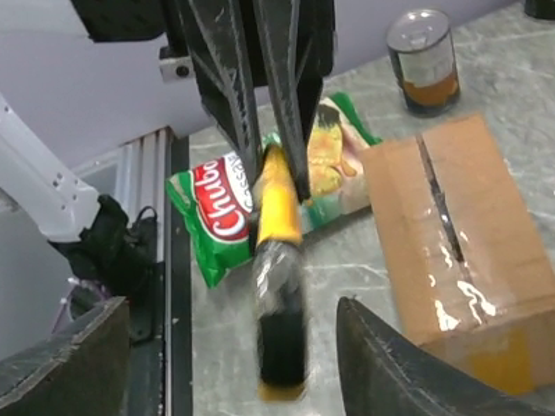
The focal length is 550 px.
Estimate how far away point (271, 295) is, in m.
0.11
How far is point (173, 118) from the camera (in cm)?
90.4
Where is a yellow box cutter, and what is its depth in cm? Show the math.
Position in the image: (278, 272)
Edge pixels: (253, 275), (303, 272)
Size in pixels = √((303 - 253)² + (275 - 272)²) = 50 px
Actual size ≈ 1.0 cm
Depth = focal length × actual size / size in pixels = 550 × 1.0 / 50 = 11.0 cm
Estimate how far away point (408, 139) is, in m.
0.49
